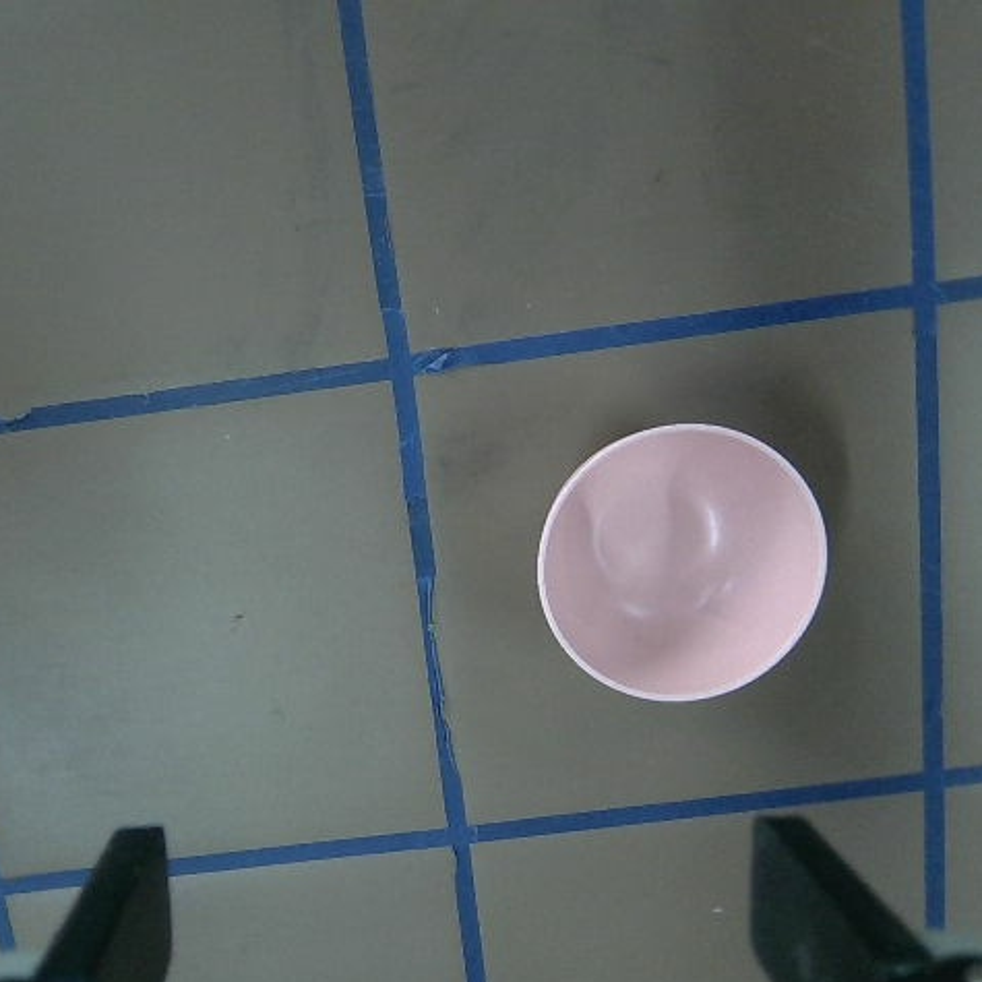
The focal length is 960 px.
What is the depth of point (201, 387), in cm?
44.0
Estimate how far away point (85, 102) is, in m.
0.416
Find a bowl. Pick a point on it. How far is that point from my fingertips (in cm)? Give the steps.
Where the fingertips would meet: pixel (454, 845), depth: about 16.0 cm
Bowl: pixel (683, 546), depth: about 44.6 cm
Ahead = object depth - fingertip depth = 44.6 - 16.0 = 28.6 cm
Right of the fingertips: about 12.8 cm
Down from the fingertips: about -3.6 cm
Total distance = sqrt(ahead^2 + right^2 + down^2) = sqrt(28.6^2 + 12.8^2 + (-3.6)^2) = 31.5 cm
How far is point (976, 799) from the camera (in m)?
0.474
